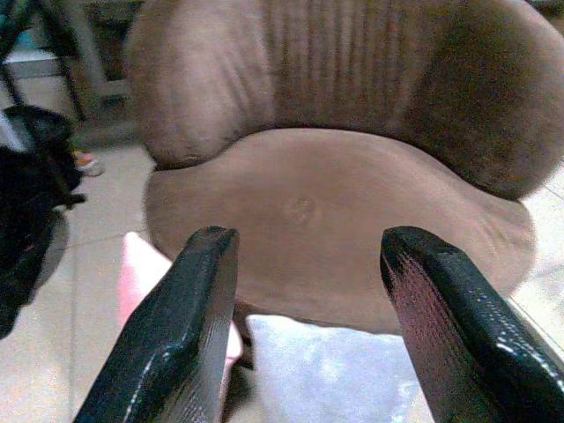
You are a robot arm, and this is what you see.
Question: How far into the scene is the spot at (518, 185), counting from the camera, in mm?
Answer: 716 millimetres, roughly.

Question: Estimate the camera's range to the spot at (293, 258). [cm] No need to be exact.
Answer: It's 57 centimetres away.

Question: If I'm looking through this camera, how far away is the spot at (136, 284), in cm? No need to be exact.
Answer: Roughly 57 centimetres.

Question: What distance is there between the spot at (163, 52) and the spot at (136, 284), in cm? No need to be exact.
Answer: It comes to 41 centimetres.

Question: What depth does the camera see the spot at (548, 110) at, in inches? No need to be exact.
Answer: The camera is 25 inches from the spot at (548, 110).

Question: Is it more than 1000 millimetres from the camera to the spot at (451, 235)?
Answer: No.

